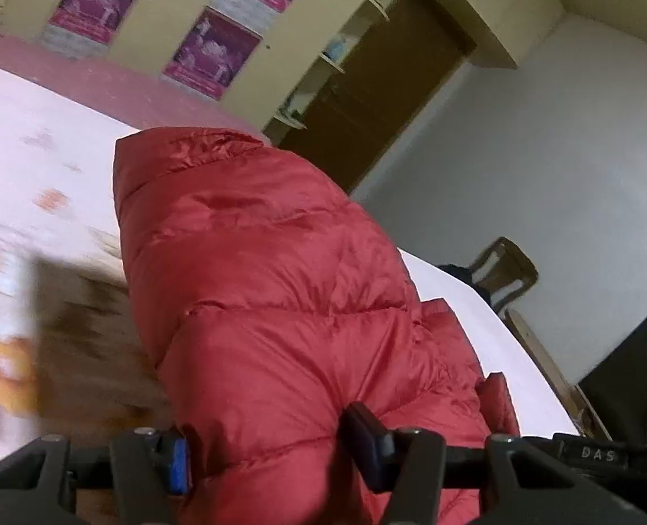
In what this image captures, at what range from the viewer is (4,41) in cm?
120.7

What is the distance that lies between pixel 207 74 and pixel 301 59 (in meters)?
0.56

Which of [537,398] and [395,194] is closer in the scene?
[537,398]

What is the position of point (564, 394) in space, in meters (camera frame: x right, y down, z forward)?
(1.123, 0.566, 1.660)

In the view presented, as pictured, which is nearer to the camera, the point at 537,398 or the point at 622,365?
the point at 537,398

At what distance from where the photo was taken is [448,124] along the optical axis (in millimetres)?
3105

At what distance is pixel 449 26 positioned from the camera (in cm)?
284.4

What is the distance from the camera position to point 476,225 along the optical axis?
2695 millimetres

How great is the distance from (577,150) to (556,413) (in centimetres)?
212.9

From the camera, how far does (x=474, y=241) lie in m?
2.68

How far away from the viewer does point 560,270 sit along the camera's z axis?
2.17 meters

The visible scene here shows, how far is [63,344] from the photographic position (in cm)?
20.4

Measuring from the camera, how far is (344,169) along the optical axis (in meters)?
3.42

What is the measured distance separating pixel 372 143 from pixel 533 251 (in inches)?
62.24

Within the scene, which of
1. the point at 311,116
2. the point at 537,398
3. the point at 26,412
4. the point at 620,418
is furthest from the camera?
the point at 311,116

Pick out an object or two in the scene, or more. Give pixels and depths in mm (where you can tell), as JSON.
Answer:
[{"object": "puffy red quilted jacket", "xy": [268, 268]}, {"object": "wooden chair", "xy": [501, 268], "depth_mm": 2419}, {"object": "brown door", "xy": [393, 87], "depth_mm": 3053}]

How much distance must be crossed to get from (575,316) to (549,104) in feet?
4.79

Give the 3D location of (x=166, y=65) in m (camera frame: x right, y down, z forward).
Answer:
(-0.839, -1.122, 2.081)
